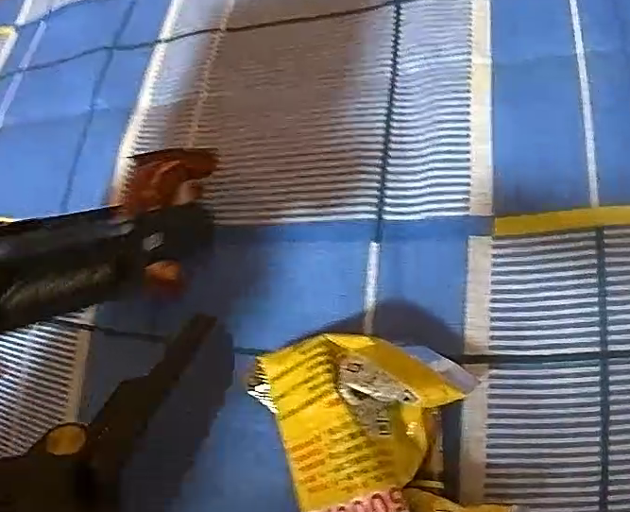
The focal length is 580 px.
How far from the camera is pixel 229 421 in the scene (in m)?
0.213

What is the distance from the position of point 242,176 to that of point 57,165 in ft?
0.417

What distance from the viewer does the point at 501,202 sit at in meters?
0.197

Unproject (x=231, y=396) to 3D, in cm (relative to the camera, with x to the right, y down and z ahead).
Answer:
(-3.3, 5.3, 21.6)

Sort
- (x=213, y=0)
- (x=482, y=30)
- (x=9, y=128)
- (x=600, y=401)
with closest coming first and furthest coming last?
(x=600, y=401), (x=482, y=30), (x=213, y=0), (x=9, y=128)

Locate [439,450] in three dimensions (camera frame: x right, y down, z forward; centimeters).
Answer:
(3.8, 6.4, 17.8)

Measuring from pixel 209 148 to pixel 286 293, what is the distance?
0.269ft

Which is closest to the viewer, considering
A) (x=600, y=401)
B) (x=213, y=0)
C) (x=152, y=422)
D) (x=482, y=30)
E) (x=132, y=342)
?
(x=152, y=422)

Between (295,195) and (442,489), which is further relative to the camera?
(295,195)

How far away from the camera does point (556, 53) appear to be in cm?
20.4

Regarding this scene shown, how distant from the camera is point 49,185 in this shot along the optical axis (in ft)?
0.977

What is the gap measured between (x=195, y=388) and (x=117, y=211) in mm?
149

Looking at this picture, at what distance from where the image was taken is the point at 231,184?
0.815 feet

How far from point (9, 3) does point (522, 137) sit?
0.432 m

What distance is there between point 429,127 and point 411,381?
100mm

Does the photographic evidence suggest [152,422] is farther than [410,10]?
No

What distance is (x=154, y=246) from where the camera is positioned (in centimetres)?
22.0

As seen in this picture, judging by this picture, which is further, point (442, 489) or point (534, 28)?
point (534, 28)

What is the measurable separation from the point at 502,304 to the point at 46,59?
1.063 feet

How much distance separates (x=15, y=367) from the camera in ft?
0.877

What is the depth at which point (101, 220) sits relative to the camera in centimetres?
22.0

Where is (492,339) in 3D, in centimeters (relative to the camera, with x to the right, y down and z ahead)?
(5.7, 2.9, 18.4)

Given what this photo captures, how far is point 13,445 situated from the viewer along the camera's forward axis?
0.834 ft
